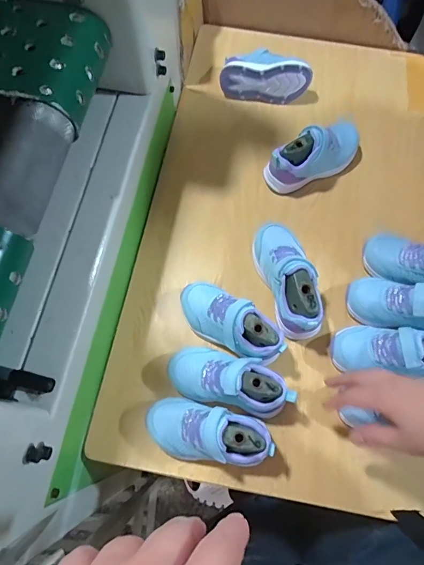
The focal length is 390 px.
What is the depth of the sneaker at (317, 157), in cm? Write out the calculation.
Edge pixels: (263, 175), (359, 135)
Real size across the line of sight ≈ 16.6 cm
Size in pixels = √((359 − 263)² + (175 − 135)²) = 104 px
Depth = focal length × real size ÷ size in pixels = 390 × 16.6 ÷ 104 = 62.3 cm
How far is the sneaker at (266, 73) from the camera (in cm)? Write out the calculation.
Edge pixels: (220, 71), (311, 81)
Real size across the line of sight ≈ 15.9 cm
Size in pixels = √((311 − 220)² + (81 − 71)²) = 92 px
Depth = focal length × real size ÷ size in pixels = 390 × 15.9 ÷ 92 = 67.4 cm
